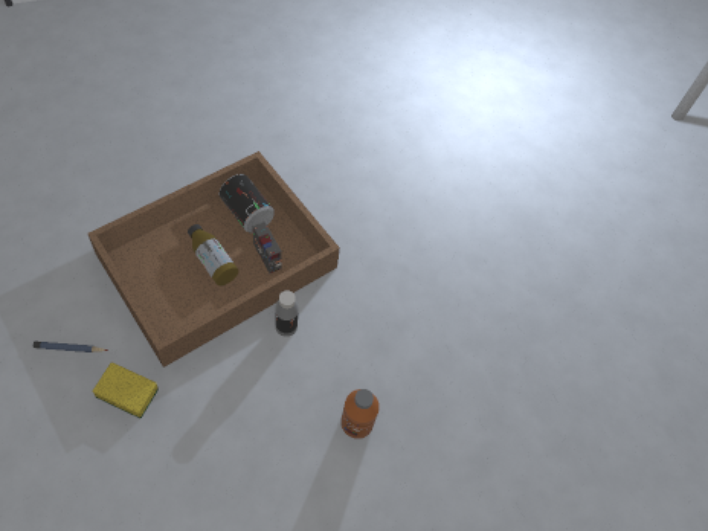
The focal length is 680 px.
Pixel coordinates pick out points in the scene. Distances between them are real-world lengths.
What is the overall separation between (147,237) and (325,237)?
1.244 ft

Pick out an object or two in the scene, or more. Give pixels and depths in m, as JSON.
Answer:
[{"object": "bottle", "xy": [286, 315], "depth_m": 1.250}, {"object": "sponge", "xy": [125, 389], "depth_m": 1.201}]

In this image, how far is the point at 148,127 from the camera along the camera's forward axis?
5.138ft

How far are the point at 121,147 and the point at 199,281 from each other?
1.356 ft

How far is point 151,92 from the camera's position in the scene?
162.6 cm

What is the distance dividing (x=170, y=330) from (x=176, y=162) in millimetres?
424

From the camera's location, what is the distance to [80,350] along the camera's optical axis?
4.104ft

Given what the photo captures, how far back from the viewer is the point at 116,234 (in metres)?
1.347

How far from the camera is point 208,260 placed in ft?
4.385

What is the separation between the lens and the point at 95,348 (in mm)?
1254

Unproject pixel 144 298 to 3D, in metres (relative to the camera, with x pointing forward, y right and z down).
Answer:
(1.328, -0.418, 0.064)

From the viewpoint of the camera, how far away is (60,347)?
1.247 meters

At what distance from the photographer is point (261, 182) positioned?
1.504 m

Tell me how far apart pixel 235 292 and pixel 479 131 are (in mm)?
719

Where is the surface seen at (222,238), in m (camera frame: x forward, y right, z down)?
(1.420, -0.281, -0.057)
